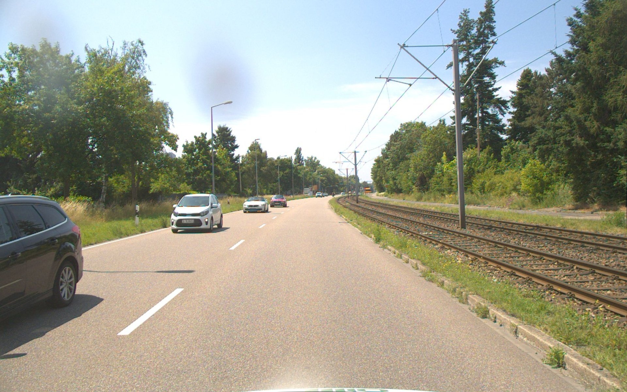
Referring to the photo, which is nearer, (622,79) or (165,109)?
(622,79)

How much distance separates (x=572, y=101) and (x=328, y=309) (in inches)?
1279

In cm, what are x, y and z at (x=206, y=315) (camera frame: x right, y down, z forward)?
(-138, 143, 649)

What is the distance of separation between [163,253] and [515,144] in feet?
210

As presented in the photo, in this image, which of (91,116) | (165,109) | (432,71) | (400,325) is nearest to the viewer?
(400,325)

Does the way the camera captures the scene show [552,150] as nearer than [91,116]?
No

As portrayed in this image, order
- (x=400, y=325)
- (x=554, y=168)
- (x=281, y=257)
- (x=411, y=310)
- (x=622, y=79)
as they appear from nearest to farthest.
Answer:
(x=400, y=325)
(x=411, y=310)
(x=281, y=257)
(x=622, y=79)
(x=554, y=168)

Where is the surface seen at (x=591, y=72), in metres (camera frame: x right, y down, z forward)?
(16.26, -6.82, 31.44)

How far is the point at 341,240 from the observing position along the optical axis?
16525mm

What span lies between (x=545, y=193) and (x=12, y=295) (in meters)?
40.2

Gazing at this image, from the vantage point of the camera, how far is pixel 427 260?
1073 centimetres

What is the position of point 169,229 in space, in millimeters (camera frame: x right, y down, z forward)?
(-6375, 1486, 22568)

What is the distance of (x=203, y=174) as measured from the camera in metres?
72.9

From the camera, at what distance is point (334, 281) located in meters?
9.07

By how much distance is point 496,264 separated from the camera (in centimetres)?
1072

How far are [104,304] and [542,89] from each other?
6789 centimetres

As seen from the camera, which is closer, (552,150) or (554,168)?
(552,150)

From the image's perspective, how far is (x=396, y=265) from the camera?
1099 cm

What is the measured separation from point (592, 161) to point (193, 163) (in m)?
52.9

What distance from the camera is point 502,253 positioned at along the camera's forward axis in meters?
12.6

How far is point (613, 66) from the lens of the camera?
30.0 meters

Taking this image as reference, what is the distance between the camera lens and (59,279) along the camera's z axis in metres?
6.91

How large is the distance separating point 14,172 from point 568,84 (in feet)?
160
